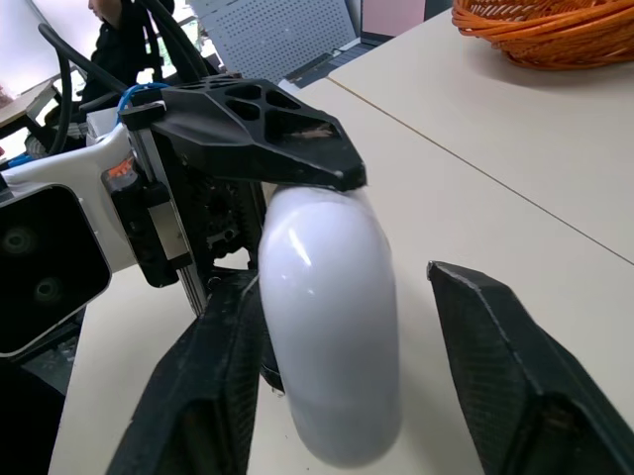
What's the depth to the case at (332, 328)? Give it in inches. About 2.5 in
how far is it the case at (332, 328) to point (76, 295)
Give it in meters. About 0.113 m
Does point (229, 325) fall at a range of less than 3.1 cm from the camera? No
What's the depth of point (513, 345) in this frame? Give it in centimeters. About 6.4 cm
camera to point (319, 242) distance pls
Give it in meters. About 0.064 m
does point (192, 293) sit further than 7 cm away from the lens Yes
